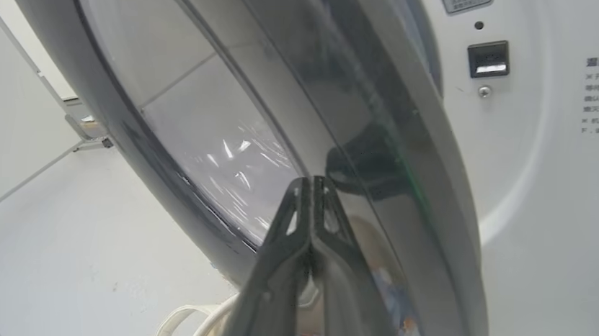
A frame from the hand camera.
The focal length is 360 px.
<question>For point (78, 165) and the white washing machine seen at (572, 201), which is farther from the camera? Tell me briefly.</question>
<answer>Point (78, 165) is further away.</answer>
<question>Does point (73, 111) or point (498, 175) sit farther from the camera? Tell me briefly.</question>
<answer>Point (73, 111), it's more distant.</answer>
<question>I want the one farther from the camera, point (73, 136) or point (468, 49). Tell me briefly.</question>
<answer>Point (73, 136) is more distant.</answer>
<question>Depth reading at point (30, 159)? Answer in inches. Tell me briefly.</question>
<answer>Estimated at 61.6 in.</answer>
<question>I'd like to know the distance between the white washing machine seen at (572, 201) and point (73, 136). Answer in inches. Tell me briefly.</question>
<answer>I get 76.2 in.</answer>
<question>Give me the depth of point (438, 26). Answer in inches. Tell me briefly.</question>
<answer>8.1 in.</answer>
